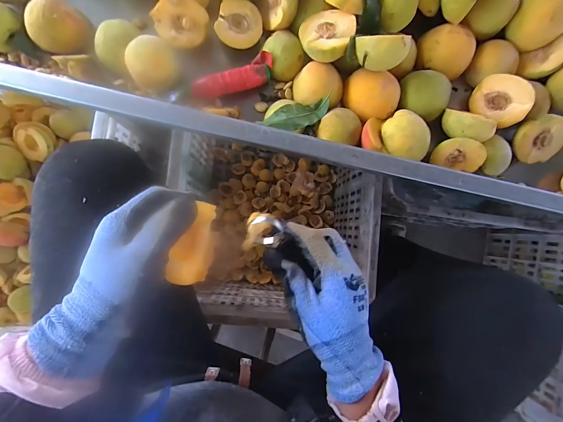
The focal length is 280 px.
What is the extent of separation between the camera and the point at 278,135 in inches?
11.79

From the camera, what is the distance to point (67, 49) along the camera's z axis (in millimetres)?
340

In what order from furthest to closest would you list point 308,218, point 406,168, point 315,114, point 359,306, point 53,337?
point 308,218, point 315,114, point 406,168, point 359,306, point 53,337

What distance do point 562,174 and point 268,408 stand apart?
0.481 m

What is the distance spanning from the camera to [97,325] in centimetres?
19.7

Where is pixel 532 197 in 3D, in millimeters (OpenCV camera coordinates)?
(289, -15, 327)

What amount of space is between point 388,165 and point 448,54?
175 millimetres

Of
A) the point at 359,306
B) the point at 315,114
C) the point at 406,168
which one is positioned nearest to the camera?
the point at 359,306

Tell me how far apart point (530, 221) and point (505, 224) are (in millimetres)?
45

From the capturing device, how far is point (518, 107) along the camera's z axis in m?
0.343

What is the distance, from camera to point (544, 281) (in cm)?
67.9

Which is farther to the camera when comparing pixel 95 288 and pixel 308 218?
pixel 308 218

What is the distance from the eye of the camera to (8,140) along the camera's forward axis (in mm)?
593

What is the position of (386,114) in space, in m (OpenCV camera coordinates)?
(0.129, -0.119, 0.348)

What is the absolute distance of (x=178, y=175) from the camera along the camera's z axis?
487 mm

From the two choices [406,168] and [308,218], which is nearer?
[406,168]

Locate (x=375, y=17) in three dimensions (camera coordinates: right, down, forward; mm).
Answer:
(108, -224, 329)

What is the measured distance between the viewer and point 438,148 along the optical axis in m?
0.345

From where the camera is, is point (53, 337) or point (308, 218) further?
point (308, 218)

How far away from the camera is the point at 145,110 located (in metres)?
0.299

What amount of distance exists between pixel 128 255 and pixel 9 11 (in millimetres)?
342

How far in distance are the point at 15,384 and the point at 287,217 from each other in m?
0.601

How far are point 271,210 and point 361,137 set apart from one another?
0.423 meters
